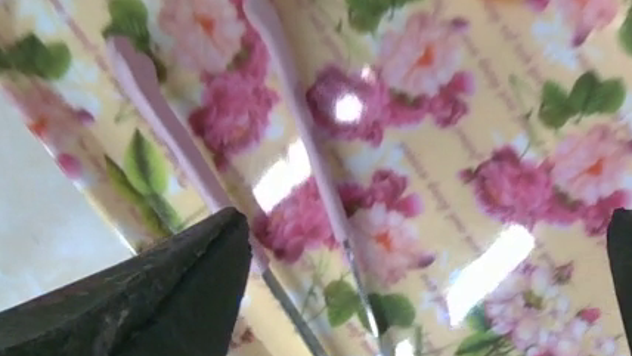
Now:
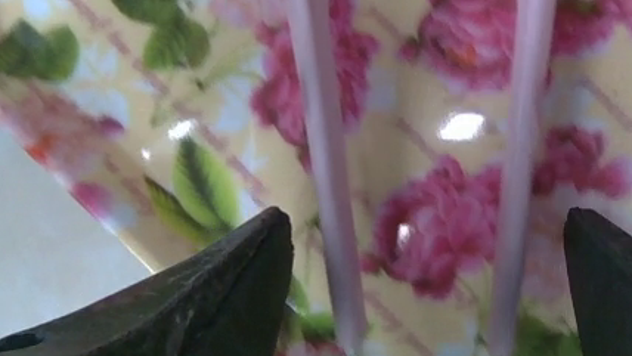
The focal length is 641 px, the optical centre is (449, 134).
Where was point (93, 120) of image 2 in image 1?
[73, 110]
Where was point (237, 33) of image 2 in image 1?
[186, 73]
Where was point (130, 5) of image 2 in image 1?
[114, 38]
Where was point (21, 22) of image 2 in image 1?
[31, 34]
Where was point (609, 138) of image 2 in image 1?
[410, 181]
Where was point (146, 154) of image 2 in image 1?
[108, 140]
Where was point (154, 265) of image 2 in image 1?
[106, 215]
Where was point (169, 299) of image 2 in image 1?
on the gripper
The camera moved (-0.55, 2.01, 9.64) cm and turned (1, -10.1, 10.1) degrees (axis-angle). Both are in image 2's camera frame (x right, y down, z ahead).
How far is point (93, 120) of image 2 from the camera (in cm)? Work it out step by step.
In image 1: (73, 110)
Lens distortion: small
With the camera's turn undone = (73, 110) rotated by (-1, 10.1, -10.1) degrees = (214, 174)
Parallax in x = 214 - 93 = 121 px
Pixels from centre = 214 - 449 = -235 px
Depth = (focal length · move right - pixels from centre · move ahead) / parallax = (641 · (-0.55) - (-235) · 9.64) / 121 = (-352.55 - (-2265.4)) / 121 = 1912.85 / 121 = 15.8 cm
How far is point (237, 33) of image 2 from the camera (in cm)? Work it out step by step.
In image 1: (186, 73)
Lens distortion: small
With the camera's turn undone = (186, 73) rotated by (-1, 10.1, -10.1) degrees = (305, 122)
Parallax in y = 122 - 33 = 89 px
Pixels from centre = 122 - 134 = -12 px
Depth = (focal length · move down - pixels from centre · move ahead) / parallax = (641 · 2.01 - (-12) · 9.64) / 89 = (1288.41 - (-115.68)) / 89 = 1404.09 / 89 = 15.8 cm
